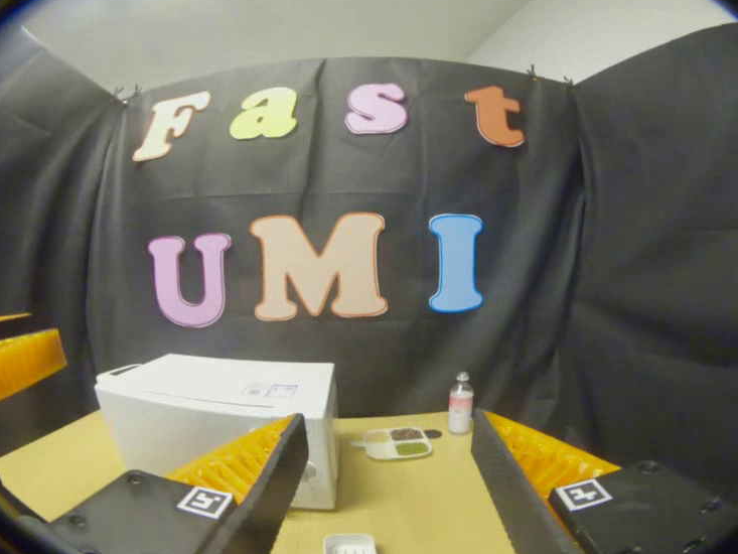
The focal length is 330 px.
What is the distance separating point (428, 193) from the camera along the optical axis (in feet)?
3.25

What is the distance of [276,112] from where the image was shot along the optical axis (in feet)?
3.23

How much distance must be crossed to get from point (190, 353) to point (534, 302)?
1.17 metres

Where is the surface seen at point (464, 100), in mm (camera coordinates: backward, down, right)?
(-1004, -751, 346)

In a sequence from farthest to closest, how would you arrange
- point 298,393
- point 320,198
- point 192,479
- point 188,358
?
point 320,198
point 188,358
point 298,393
point 192,479

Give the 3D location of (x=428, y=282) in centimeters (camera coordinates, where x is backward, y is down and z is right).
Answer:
(-98.5, 1.9, 18.2)

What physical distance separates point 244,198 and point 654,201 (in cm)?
127.5

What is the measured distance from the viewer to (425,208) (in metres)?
0.99

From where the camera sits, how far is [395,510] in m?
0.48

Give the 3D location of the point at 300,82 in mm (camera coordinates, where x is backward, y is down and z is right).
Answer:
(-992, -829, -267)

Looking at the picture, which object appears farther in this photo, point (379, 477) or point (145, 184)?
point (145, 184)

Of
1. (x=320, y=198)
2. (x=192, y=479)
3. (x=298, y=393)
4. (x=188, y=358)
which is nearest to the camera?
(x=192, y=479)

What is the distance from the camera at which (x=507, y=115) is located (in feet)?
3.31

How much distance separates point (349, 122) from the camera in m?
0.98

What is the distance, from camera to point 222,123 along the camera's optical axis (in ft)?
3.23

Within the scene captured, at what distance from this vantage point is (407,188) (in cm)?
99.4

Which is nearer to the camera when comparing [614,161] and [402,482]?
[402,482]

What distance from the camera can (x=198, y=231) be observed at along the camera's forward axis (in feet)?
3.16

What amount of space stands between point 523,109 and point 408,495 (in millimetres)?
1455

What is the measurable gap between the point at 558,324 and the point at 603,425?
45.3cm

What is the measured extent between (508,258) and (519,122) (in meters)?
0.61

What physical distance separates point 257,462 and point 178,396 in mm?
523
